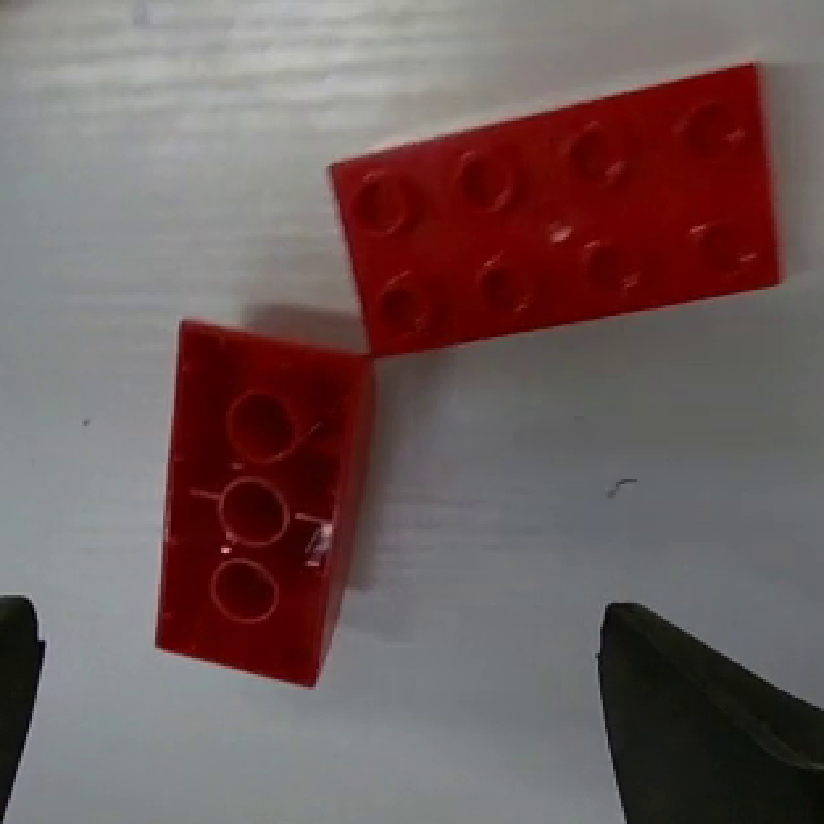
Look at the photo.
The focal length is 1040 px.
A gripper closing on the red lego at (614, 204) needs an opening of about 3.1 cm.
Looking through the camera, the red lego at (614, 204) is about 15.0 cm away.
